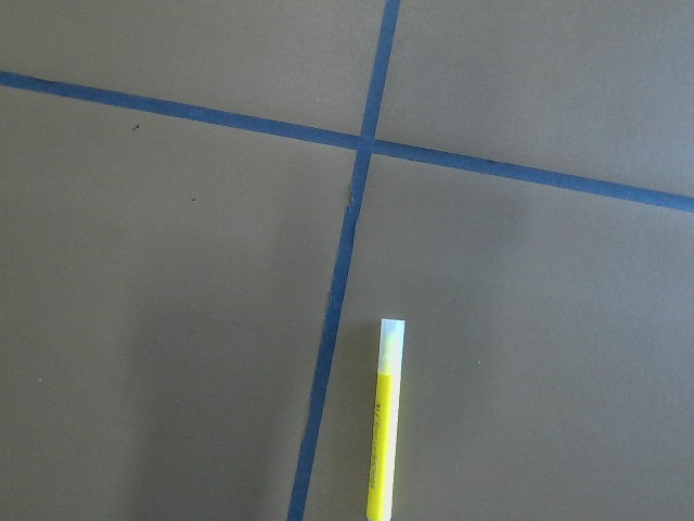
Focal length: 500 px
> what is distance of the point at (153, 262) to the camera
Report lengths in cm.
The camera is 34.4 cm from the point at (153, 262).
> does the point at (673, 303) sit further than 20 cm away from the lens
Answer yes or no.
yes
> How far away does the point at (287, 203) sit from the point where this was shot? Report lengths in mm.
The camera is 348 mm from the point at (287, 203).
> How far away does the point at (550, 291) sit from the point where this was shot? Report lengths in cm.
About 34.6 cm from the camera.
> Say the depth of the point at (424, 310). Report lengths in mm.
344 mm.
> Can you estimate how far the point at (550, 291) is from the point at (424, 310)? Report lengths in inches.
I get 3.5 in.
